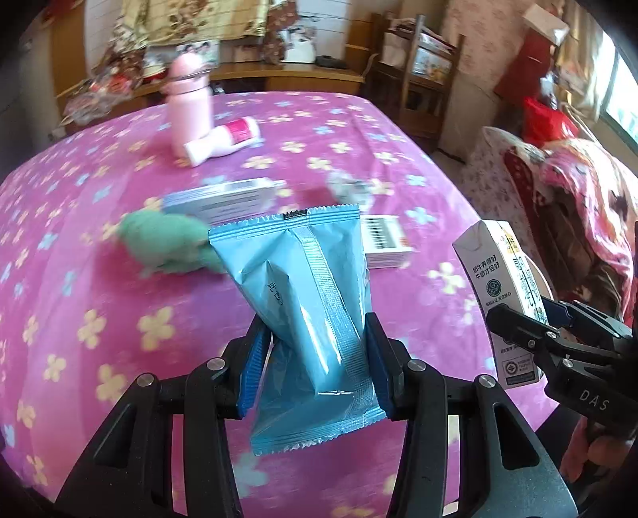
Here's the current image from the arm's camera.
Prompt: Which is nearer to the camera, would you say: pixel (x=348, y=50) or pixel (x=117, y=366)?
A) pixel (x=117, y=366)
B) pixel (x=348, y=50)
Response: A

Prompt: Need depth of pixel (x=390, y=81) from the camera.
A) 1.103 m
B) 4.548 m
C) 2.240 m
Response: A

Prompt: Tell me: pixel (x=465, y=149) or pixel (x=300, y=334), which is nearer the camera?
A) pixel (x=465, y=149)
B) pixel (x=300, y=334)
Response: B

